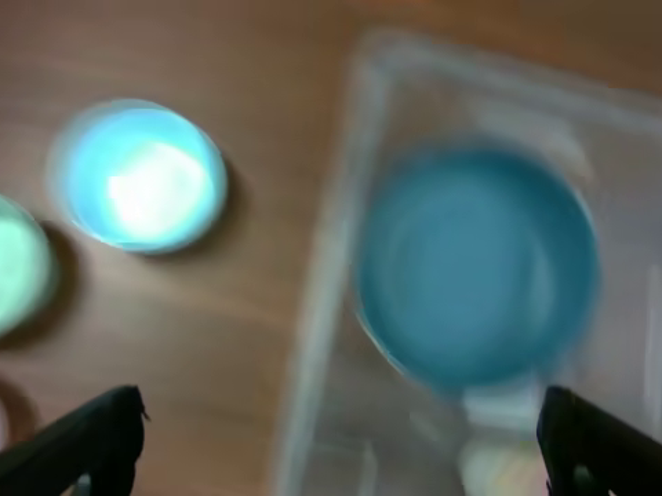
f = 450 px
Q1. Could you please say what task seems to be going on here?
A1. The gripper seems to be moving bowls or cups into or out of a clear container, though the direction isn't clear.

Q2. Guess how far the light blue bowl at pixel (138, 175) is from the lens.
A2. About 40.9 cm.

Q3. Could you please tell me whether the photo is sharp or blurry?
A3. The photo is quite blurry, apparently from motion or poor focus.

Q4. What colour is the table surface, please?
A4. Brown

